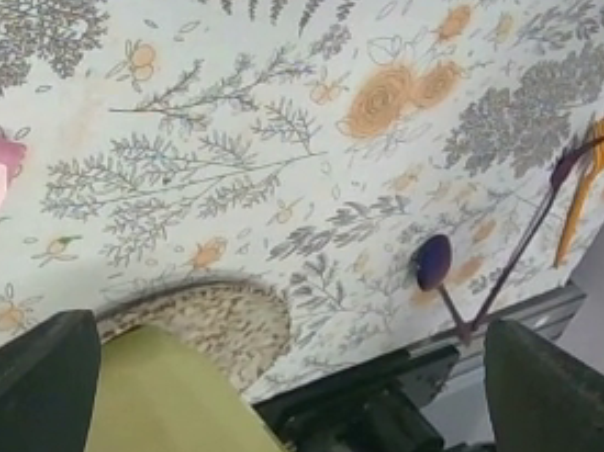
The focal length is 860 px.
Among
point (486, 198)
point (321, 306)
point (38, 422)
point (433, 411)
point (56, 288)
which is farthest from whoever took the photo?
point (433, 411)

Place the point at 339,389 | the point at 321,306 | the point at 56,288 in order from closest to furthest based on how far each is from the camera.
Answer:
the point at 56,288 < the point at 321,306 < the point at 339,389

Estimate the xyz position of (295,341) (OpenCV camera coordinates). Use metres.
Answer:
(-0.004, 0.074, 0.558)

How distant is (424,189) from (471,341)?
0.858 feet

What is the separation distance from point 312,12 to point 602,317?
0.582m

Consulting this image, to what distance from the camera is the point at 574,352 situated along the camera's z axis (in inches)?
34.61

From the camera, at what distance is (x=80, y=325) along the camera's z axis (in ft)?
0.453

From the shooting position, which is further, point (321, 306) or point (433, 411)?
point (433, 411)

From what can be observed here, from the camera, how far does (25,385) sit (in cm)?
11.1

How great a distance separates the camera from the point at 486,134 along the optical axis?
539mm

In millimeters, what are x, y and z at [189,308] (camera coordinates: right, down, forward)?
(-58, 43, 448)

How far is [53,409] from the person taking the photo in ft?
0.405

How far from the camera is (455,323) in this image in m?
0.706

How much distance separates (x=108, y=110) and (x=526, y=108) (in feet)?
0.999

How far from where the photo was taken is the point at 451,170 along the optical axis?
54.0cm

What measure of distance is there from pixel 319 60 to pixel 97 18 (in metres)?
0.120

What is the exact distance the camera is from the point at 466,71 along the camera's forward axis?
0.479 meters

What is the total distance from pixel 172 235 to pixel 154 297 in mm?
40

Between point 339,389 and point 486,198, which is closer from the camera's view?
point 486,198

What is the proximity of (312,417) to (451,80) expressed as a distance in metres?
0.285

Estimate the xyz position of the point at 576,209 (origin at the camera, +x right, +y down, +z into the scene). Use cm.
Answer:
(22.3, -1.3, 70.1)

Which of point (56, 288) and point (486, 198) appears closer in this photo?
point (56, 288)

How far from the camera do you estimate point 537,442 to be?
0.115 m
